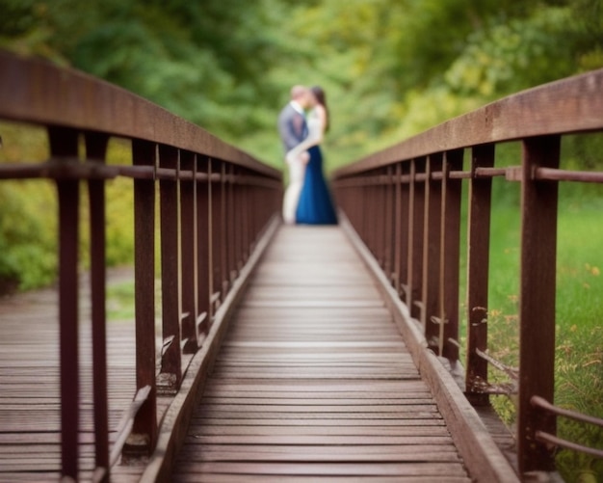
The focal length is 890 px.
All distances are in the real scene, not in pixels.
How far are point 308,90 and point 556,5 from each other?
6.09 meters

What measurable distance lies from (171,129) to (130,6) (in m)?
21.5

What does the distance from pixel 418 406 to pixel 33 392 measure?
1.86m

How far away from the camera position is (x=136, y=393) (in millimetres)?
3197

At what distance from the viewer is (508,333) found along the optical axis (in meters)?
4.71

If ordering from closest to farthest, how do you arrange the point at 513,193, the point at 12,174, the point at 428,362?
the point at 12,174 < the point at 428,362 < the point at 513,193

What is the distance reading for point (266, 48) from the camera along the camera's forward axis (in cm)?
2958

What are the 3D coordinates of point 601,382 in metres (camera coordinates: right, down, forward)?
(1.27, 0.59, 3.76)

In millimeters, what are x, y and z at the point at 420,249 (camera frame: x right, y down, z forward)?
(749, 49, 5605)

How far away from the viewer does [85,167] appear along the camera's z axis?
232cm

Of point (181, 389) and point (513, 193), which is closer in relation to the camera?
point (181, 389)

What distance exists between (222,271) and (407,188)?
154 centimetres

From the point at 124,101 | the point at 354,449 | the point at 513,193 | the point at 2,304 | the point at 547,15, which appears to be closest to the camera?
the point at 124,101

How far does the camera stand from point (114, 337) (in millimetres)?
5922

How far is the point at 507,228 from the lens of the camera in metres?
11.3

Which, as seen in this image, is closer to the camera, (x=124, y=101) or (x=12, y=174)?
(x=12, y=174)

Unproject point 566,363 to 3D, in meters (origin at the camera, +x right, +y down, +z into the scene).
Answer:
(1.19, 0.55, 3.98)

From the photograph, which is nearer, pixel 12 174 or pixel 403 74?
pixel 12 174

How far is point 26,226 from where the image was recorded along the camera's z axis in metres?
10.8

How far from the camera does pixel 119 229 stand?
11609mm

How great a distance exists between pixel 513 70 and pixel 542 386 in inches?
693

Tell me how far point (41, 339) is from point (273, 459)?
2.85 metres

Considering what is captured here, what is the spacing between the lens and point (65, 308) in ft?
7.59
